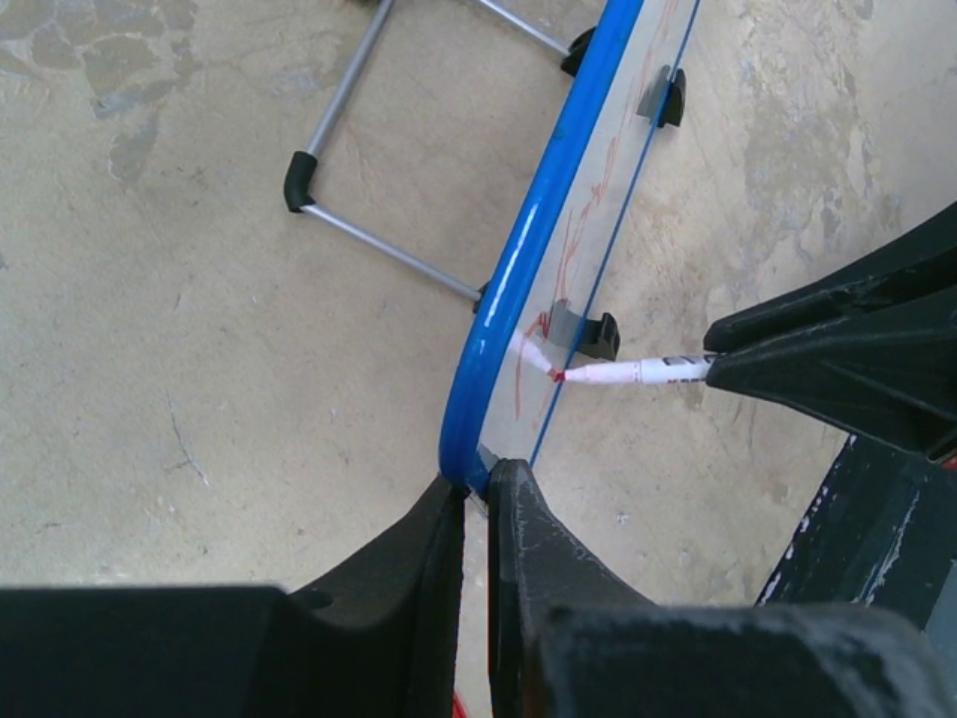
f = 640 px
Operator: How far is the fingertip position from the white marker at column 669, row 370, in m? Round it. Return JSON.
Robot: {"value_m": 0.11}
